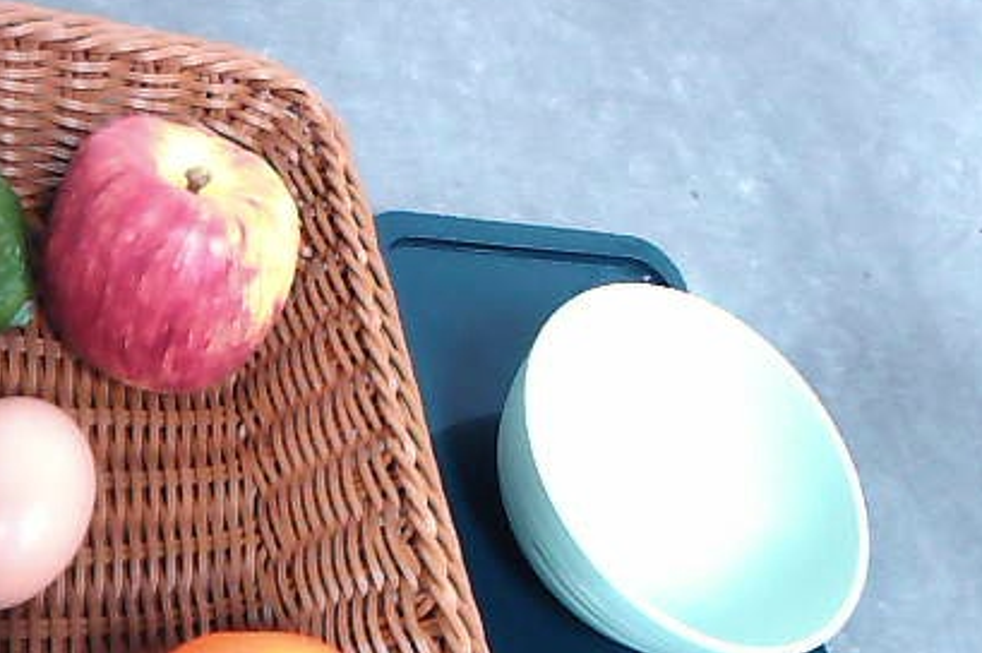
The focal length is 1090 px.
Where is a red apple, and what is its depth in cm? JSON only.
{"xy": [174, 229], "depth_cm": 28.7}
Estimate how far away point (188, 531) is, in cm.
33.1
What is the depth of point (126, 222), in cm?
28.6
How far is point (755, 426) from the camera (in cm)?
41.4
